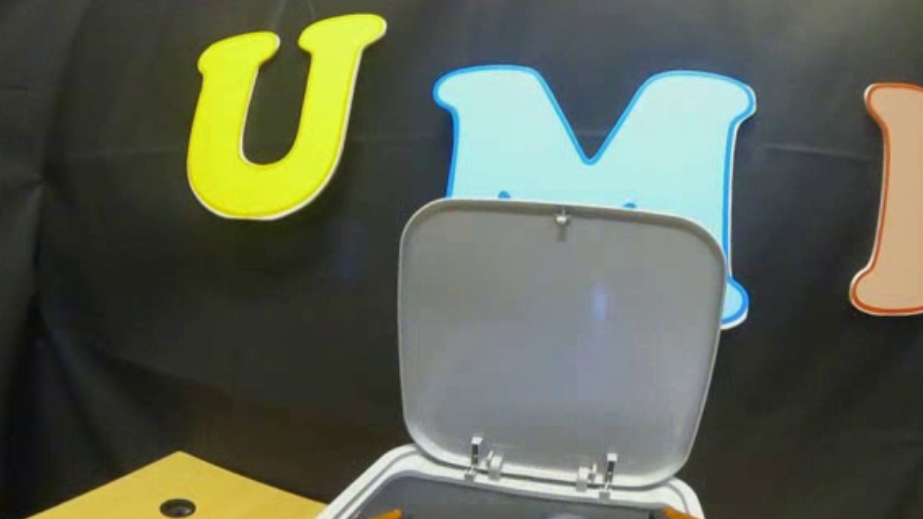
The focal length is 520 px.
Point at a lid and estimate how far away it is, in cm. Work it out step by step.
Position in the image: (558, 311)
Edge pixels: (400, 330), (712, 356)
Span in the image = sqrt((712 - 400)**2 + (356 - 330)**2) = 313 px
True span ~ 17.9 cm
Distance = focal length * true span / span in the image = 520 * 17.9 / 313 = 29.7 cm
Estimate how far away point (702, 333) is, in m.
0.271
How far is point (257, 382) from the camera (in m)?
0.610
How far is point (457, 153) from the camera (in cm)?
51.2
